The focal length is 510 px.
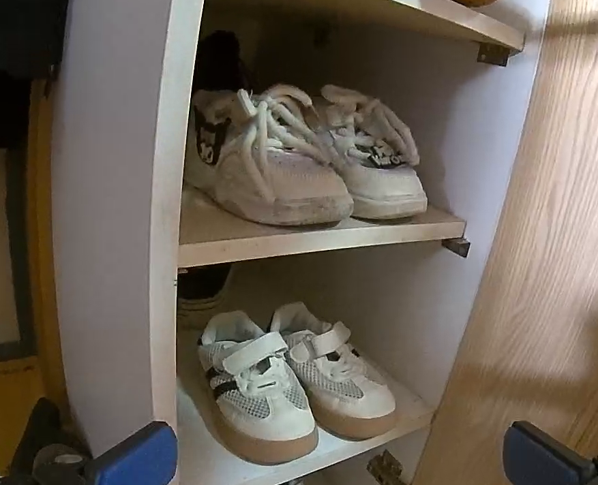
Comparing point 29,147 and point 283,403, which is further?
point 29,147

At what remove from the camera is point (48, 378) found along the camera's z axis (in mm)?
749

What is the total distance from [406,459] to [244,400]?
0.709 ft

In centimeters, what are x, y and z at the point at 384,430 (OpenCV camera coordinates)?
(7.1, 15.8, 40.7)

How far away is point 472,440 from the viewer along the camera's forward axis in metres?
0.418

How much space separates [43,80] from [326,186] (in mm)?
383

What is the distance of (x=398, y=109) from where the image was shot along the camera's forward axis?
0.469 metres

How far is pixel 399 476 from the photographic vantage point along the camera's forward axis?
0.500 m

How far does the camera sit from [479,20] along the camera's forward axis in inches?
12.45

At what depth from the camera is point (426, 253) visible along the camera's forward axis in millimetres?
452

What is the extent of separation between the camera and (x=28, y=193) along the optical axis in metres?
0.646

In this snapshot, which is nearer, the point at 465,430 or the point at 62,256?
the point at 465,430

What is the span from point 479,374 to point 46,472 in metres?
0.391

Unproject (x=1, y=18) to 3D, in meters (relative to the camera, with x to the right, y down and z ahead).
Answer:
(-0.297, -0.230, 0.411)

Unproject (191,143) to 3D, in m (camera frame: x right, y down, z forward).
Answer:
(-0.082, -0.077, 0.384)

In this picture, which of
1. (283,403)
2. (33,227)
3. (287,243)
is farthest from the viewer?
(33,227)

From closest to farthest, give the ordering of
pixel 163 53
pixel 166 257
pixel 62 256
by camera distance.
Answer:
pixel 163 53 → pixel 166 257 → pixel 62 256

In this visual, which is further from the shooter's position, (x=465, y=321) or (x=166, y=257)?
(x=465, y=321)

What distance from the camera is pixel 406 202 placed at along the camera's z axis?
14.18 inches

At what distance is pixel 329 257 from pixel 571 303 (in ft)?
0.939

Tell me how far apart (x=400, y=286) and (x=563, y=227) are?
0.596 feet

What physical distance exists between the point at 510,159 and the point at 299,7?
22.1cm

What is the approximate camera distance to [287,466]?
14.51 inches
